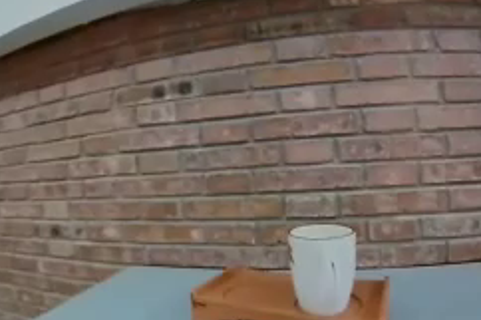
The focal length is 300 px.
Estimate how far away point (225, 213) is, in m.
0.679
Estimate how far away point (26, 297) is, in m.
0.878
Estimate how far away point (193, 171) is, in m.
0.695
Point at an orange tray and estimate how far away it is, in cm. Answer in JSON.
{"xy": [243, 295], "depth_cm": 37.6}
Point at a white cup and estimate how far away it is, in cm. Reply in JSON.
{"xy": [322, 249], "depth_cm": 29.3}
